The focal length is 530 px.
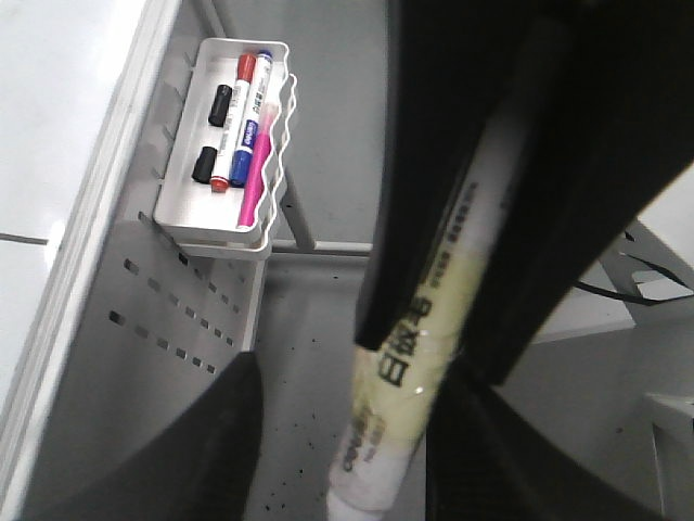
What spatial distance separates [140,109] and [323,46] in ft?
4.181

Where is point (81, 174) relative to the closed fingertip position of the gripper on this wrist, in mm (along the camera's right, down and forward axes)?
(-137, -66, 162)

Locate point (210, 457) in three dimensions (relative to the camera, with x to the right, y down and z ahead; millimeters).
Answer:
(-19, 30, 74)

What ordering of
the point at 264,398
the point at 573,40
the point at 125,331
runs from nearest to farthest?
the point at 573,40, the point at 125,331, the point at 264,398

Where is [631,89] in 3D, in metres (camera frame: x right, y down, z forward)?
(0.040, -0.021, 0.076)

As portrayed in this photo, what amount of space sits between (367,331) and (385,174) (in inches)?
1.15

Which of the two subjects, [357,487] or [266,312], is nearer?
[357,487]

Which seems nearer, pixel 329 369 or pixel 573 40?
pixel 573 40

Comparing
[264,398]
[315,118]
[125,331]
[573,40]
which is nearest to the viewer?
[573,40]

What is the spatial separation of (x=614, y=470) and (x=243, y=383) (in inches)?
26.81

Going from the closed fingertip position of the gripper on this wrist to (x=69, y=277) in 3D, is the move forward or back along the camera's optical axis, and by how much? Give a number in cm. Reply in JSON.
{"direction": "forward", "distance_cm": 14.4}

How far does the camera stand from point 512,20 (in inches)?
2.89

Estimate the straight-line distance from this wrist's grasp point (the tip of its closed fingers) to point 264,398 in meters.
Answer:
1.060

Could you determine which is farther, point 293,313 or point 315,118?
point 315,118

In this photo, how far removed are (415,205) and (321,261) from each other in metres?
1.150

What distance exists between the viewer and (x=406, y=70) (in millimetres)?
76

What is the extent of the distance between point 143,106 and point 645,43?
28.6 cm

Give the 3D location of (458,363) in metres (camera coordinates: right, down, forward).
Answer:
(0.022, 0.025, 0.107)

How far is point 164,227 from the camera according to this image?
445 mm

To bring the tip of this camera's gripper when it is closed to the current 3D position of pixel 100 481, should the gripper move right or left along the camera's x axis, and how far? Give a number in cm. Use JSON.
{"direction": "left", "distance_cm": 3.1}

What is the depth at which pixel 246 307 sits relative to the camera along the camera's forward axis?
0.718 meters

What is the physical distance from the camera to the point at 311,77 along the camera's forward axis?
4.769 ft

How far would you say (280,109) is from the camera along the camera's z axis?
505 mm

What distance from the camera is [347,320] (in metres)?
1.175

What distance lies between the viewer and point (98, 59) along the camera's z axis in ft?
0.988

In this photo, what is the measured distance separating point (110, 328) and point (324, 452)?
2.569ft

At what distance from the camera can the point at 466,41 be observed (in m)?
0.073
